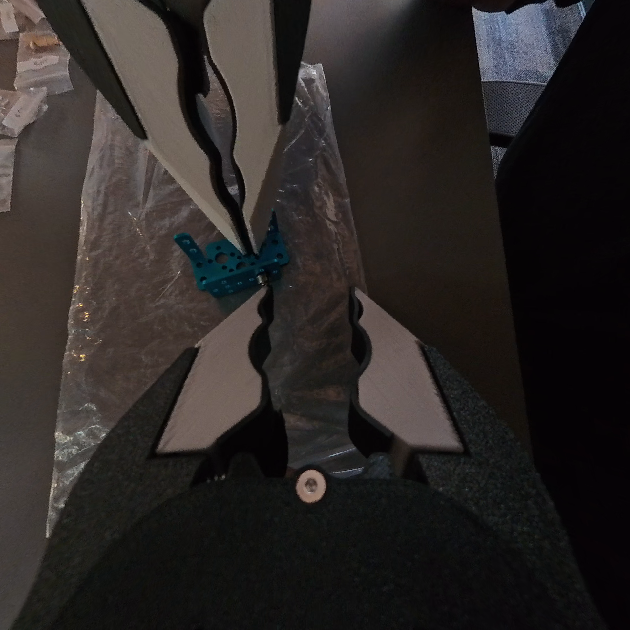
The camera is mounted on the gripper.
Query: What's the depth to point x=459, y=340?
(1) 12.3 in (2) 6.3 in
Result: (2) 6.3 in
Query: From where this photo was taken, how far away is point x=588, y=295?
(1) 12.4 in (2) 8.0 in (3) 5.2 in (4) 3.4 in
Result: (3) 5.2 in
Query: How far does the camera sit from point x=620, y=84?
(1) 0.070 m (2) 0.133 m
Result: (2) 0.133 m
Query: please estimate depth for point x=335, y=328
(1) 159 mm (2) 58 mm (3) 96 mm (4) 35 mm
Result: (1) 159 mm
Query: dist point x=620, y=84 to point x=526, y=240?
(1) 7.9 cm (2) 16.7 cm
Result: (1) 7.9 cm
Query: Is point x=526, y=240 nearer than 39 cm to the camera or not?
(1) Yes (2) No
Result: (1) Yes
